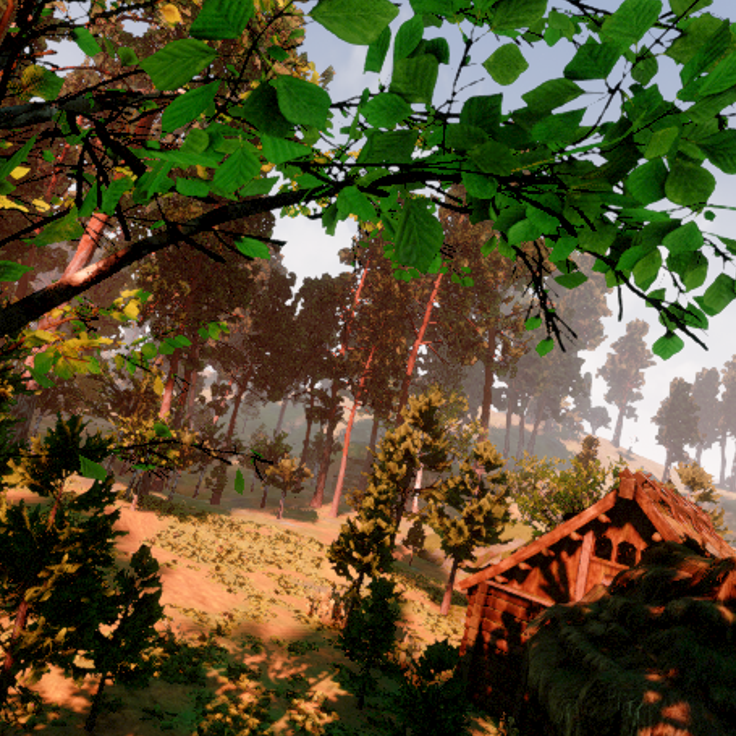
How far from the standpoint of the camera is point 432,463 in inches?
1289

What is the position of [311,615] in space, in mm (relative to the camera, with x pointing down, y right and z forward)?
(10408, -2436, 21621)

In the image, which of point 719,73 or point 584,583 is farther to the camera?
point 584,583

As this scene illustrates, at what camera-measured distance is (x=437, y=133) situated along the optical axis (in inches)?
181

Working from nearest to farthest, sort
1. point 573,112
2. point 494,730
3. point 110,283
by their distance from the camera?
point 573,112
point 494,730
point 110,283

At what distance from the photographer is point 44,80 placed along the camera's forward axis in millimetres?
4318

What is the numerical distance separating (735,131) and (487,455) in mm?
24791

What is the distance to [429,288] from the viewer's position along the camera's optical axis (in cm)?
6414

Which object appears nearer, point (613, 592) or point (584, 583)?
point (613, 592)

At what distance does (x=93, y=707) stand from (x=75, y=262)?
2982 cm

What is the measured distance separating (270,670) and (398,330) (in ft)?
139

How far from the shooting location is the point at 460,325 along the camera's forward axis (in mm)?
55818

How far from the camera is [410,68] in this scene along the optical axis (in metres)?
3.27

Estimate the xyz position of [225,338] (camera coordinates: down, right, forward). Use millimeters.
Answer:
(-3804, -18639, 66172)

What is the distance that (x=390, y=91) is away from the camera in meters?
3.34

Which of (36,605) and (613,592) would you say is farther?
(613,592)

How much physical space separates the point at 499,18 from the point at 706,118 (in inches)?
52.8

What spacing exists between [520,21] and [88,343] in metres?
5.67

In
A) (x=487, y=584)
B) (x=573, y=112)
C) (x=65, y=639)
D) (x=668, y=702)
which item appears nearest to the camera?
(x=573, y=112)

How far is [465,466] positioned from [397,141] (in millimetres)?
25103

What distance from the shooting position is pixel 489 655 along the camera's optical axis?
54.9ft

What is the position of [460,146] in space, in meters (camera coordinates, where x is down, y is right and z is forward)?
(-1.52, 0.62, 3.61)

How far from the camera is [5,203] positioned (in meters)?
6.36
